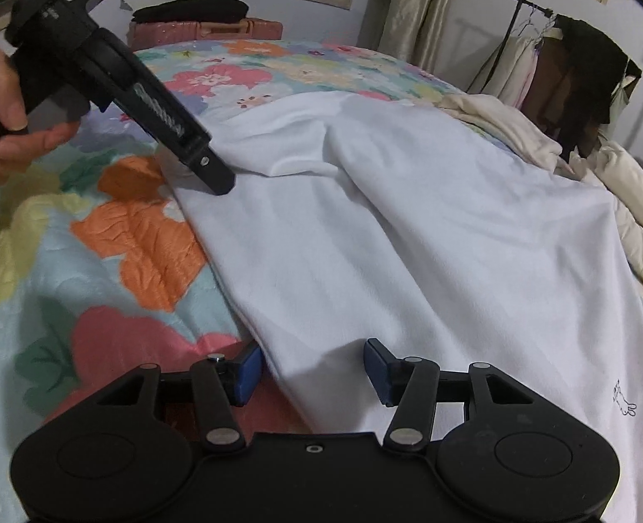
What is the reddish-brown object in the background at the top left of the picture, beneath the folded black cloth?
A suitcase

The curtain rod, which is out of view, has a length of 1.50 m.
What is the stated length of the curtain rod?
1.50 m

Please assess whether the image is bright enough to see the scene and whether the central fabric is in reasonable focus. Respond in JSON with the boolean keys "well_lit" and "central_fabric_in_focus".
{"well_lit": true, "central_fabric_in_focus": true}

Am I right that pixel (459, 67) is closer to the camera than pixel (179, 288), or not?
No.

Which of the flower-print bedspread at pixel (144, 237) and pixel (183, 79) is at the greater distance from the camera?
Pixel (183, 79).

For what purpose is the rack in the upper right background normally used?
It is normally used for hanging clothes.

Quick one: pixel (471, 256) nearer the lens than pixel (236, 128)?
Yes.

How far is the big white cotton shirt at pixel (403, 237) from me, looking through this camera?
Roughly 174 mm.

